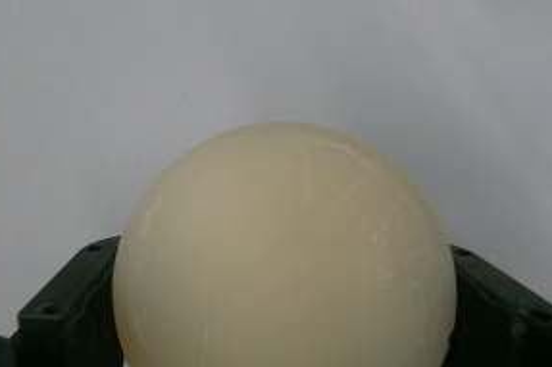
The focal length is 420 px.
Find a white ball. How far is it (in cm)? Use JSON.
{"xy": [285, 269], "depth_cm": 6.8}
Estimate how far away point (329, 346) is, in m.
0.07
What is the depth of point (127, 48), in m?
0.14
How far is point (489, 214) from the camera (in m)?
0.12
